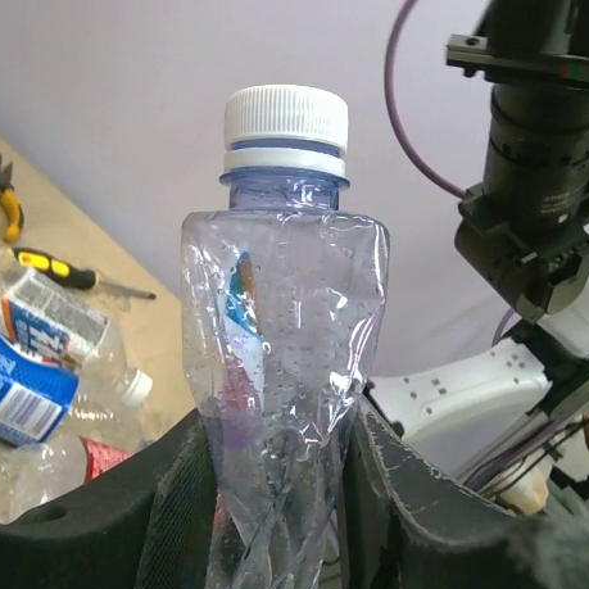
**What is the 3D position of the blue-labelled bottle relative to the camera, given as x, y, z in centimeters with axes x right, y down, z forward?**
-0.6, -1.0, 11.4

